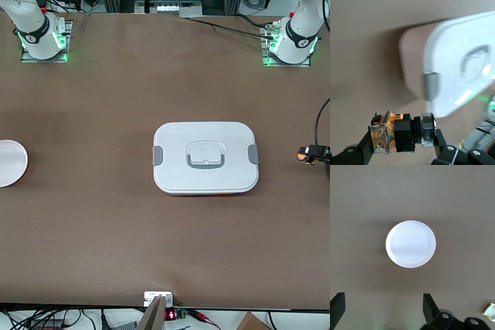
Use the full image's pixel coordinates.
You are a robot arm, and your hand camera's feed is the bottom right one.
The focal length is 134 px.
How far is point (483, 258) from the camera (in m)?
0.518
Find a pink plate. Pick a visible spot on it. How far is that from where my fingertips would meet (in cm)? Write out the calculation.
Where the fingertips would meet: at (385, 296), depth ≈ 16.4 cm
Pink plate: at (411, 244), depth ≈ 51.0 cm
Ahead = object depth − fingertip depth = 51.0 − 16.4 = 34.6 cm
Right of the fingertips ≈ 7.6 cm
Down from the fingertips ≈ -7.3 cm
Straight-line distance = √(ahead² + right² + down²) = √(34.6² + 7.6² + (-7.3)²) = 36.2 cm
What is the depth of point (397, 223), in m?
0.490
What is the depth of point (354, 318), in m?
0.645
